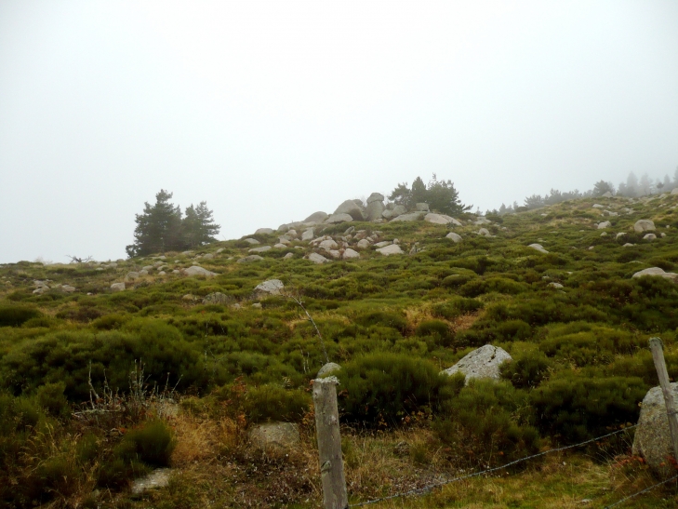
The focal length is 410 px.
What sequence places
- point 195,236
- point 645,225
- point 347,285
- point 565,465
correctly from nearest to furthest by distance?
point 565,465
point 347,285
point 645,225
point 195,236

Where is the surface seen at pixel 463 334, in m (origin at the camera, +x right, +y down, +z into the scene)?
(3.47, 2.23, 11.28)

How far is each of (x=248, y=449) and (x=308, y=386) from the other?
7.99 feet

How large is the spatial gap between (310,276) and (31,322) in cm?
1300

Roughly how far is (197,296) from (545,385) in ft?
47.9

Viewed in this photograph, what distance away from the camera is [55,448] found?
4.53 m

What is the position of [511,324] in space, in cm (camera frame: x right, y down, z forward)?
(481, 195, 1135)

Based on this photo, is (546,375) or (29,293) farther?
(29,293)

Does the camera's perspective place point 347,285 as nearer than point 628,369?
No

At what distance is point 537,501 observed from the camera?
4412 mm

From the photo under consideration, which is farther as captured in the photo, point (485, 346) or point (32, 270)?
point (32, 270)

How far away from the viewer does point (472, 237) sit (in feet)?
98.4

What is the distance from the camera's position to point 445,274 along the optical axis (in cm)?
1946

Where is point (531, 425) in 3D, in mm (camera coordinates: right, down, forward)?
(2825, 2512, 5956)

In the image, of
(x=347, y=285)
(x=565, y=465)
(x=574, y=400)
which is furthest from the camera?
(x=347, y=285)

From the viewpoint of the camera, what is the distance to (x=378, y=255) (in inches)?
1106

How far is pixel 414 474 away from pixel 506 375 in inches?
149

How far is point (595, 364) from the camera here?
7873mm

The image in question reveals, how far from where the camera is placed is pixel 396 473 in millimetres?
5075

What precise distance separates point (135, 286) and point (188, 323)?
12092 mm

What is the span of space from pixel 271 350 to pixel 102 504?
252 inches

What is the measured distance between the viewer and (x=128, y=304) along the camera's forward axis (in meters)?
16.1

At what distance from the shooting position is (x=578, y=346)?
8935 millimetres
